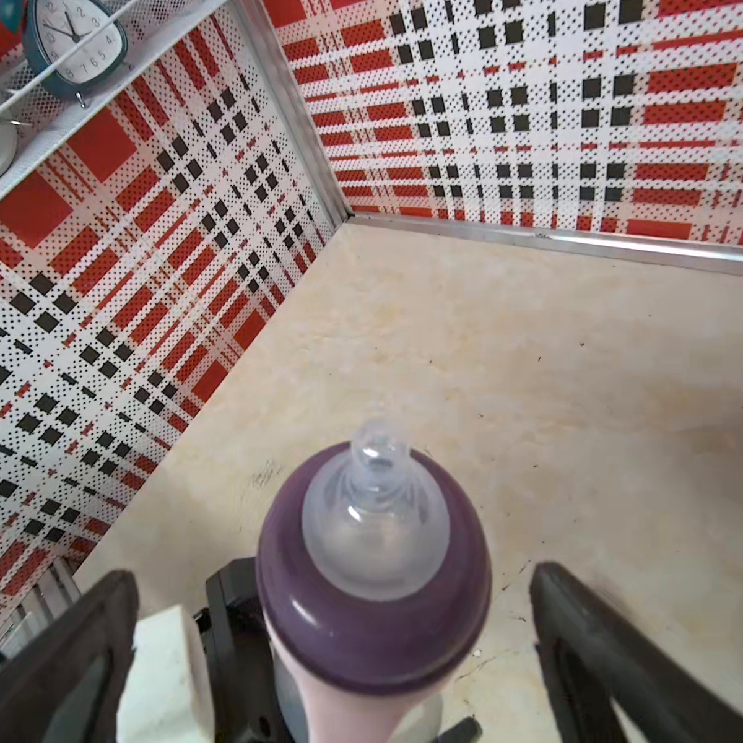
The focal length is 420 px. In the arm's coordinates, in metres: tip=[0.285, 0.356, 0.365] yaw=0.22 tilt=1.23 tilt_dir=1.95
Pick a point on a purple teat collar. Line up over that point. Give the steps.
Purple teat collar: pixel (374, 617)
Where the gripper would land: (504, 721)
Offset right in the picture ≈ 0.008 m (as if seen from straight overhead; perspective puts the point's pixel left of the landing spot)
Offset up in the picture ≈ -0.003 m
Picture right, in the arm's axes = (cos(yaw), sin(yaw)) = (cos(0.22), sin(0.22)) = (0.976, 0.218)
Picture up, in the arm's axes = (-sin(yaw), cos(yaw)) = (-0.218, 0.976)
Move = offset right · picture right + offset up · picture up = 0.008 · (0.976, 0.218) + (-0.003) · (-0.218, 0.976) = (0.008, -0.001) m
New position = tip + move = (0.285, 0.356) + (0.008, -0.001) = (0.293, 0.355) m
Distance to move = √(0.008² + (-0.001)²) = 0.008 m
Lined up already (within 0.02 m)? 0.008 < 0.02, so yes
